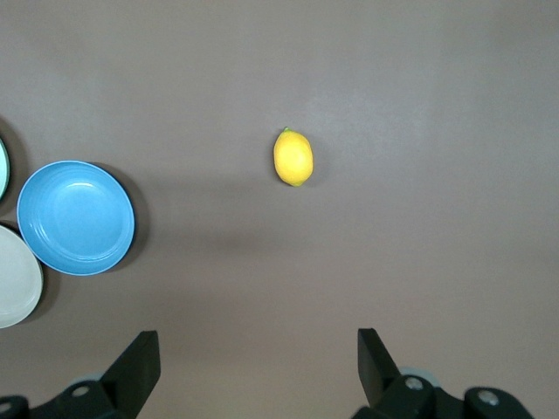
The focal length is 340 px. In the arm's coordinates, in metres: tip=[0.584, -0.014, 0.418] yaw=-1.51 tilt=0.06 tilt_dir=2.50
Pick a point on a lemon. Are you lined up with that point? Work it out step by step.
Lemon: pixel (292, 148)
Going straight down, the gripper lands at: (282, 206)
Gap right in the picture: about 0.017 m
Gap up in the picture: about 0.096 m
Picture right, in the arm's axes = (cos(yaw), sin(yaw)) = (cos(-1.51), sin(-1.51)) = (0.061, -0.998)
Picture up, in the arm's axes = (-sin(yaw), cos(yaw)) = (0.998, 0.061)
Move = gap right * picture right + gap up * picture up = 0.017 * (0.061, -0.998) + 0.096 * (0.998, 0.061) = (0.097, -0.011) m
New position = tip + move = (0.584, -0.014) + (0.097, -0.011) = (0.681, -0.025) m
Distance to move = sqrt(0.097^2 + (-0.011)^2) = 0.098 m
Lined up (within 0.02 m)? 0.098 >= 0.02, so no
